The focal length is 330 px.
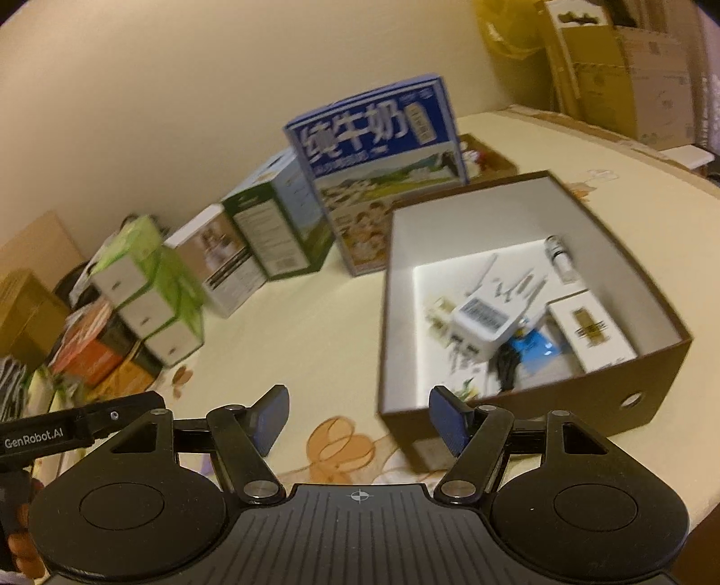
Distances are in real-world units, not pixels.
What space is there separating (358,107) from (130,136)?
1127 mm

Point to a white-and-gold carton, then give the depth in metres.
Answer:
[590, 331], 0.287 metres

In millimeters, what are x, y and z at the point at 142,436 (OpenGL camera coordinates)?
(-57, -33, -71)

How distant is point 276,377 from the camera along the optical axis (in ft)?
1.540

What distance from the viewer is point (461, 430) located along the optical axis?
96mm

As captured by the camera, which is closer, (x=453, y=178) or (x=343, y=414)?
(x=343, y=414)

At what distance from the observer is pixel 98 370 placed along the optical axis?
0.493 metres

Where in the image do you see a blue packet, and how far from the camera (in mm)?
[538,344], 337 mm

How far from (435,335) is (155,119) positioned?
1261 mm

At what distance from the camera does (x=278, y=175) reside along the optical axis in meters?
0.542

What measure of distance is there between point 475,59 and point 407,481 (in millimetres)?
1421

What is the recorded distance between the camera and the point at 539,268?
0.432m

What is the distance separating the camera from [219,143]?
1.062 meters

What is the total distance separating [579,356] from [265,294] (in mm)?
561

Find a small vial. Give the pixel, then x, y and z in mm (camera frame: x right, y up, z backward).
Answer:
(560, 261), at (278, 69, -402)

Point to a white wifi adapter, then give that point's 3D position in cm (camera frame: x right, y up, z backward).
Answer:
(484,322), at (12.5, -1.1, -32.3)

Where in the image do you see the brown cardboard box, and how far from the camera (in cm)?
(531, 405), 20.0 cm

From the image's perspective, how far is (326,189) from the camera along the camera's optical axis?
47.7 cm

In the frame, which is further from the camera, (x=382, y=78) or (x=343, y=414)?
(x=382, y=78)

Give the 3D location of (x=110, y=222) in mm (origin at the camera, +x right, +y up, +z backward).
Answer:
(-1073, 387, -1124)

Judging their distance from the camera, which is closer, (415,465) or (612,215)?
(415,465)

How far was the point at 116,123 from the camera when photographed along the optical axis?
35.48 inches
